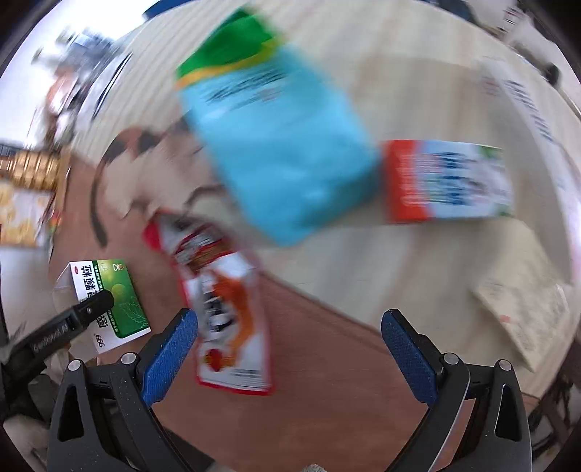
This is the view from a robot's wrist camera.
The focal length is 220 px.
Q: Can you tell how far the blue-and-green bag @ [287, 145] is from the camera?
A: about 11.4cm
Q: Can you tell how far point [240, 240] is from the camera?
A: about 17.1cm
Q: Can you tell how far the red-and-white wrapper @ [225, 312] is from the camera?
A: about 17.4cm
Q: Can you tell how far point [115, 294] is from the camera?
A: about 17.1cm
Q: Can you tell how far point [260, 248] is from the camera?
A: about 16.7cm
Q: Can you tell how far point [149, 177] is from the camera?
A: about 20.0cm
Q: Estimate the distance from the camera to point [275, 318].
A: about 16.4cm
